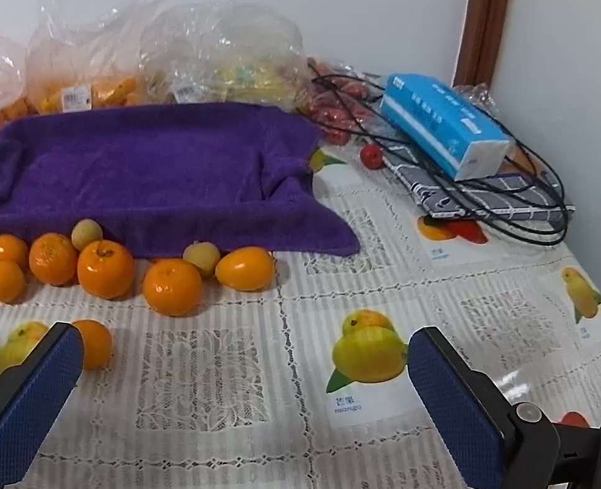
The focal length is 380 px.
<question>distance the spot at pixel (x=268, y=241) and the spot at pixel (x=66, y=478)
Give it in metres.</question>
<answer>0.229</answer>
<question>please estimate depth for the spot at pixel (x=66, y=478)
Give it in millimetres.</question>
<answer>158</answer>
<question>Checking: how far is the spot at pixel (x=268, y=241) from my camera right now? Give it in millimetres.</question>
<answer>309</answer>
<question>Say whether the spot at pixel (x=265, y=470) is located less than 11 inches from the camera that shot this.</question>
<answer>yep</answer>
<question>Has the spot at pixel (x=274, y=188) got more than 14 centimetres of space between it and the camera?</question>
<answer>yep</answer>
